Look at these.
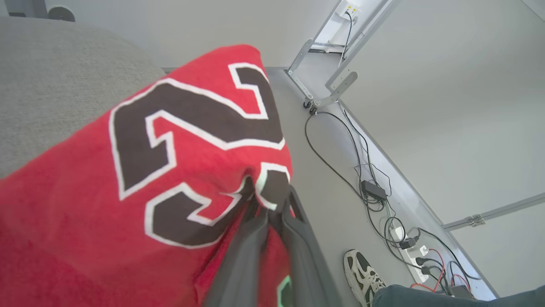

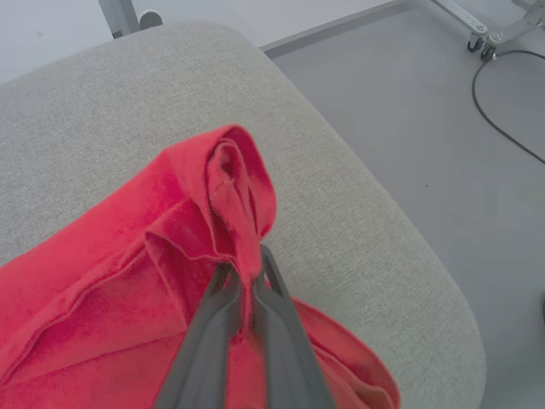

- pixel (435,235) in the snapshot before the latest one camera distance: 966 millimeters
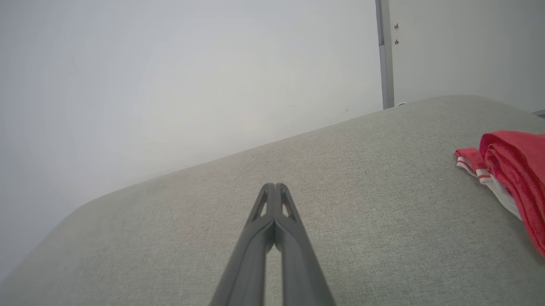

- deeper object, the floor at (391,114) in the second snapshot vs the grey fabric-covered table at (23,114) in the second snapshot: The floor
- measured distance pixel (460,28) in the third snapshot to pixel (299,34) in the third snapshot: 416 millimeters
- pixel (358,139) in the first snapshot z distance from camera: 1110 millimeters
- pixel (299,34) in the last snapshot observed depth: 512 millimeters
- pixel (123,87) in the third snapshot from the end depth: 259 millimeters
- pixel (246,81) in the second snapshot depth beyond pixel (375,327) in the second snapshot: 95 millimeters
